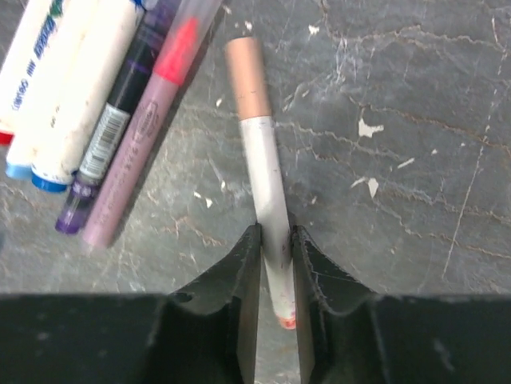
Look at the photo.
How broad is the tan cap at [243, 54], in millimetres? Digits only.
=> 13
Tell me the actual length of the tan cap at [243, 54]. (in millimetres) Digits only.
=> 31
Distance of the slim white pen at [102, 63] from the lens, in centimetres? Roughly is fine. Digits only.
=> 13
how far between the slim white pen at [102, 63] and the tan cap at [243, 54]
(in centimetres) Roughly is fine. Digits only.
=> 5
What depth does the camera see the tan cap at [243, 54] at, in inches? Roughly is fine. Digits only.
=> 5
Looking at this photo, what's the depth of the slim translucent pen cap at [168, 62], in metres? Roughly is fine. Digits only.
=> 0.13
